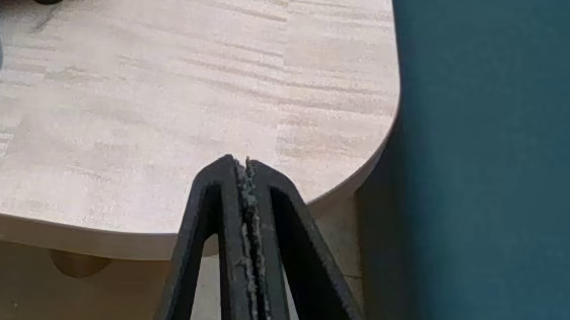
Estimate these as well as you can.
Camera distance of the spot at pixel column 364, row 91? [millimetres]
Approximately 390 millimetres
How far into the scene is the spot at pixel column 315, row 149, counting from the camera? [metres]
Approximately 0.349 metres
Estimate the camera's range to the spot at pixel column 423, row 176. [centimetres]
Approximately 81.8 centimetres
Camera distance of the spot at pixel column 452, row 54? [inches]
Approximately 39.0 inches
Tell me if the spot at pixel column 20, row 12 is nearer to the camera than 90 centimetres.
Yes
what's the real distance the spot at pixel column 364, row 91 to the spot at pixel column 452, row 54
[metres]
Approximately 0.639 metres
